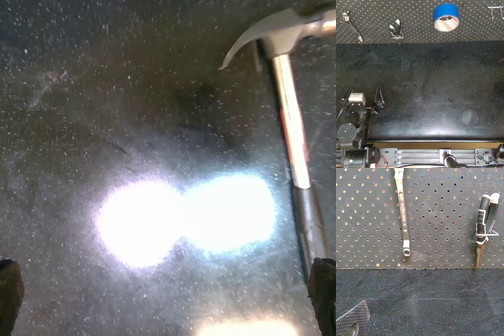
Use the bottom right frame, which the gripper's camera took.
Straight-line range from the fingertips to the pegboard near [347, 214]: 31.6 centimetres.
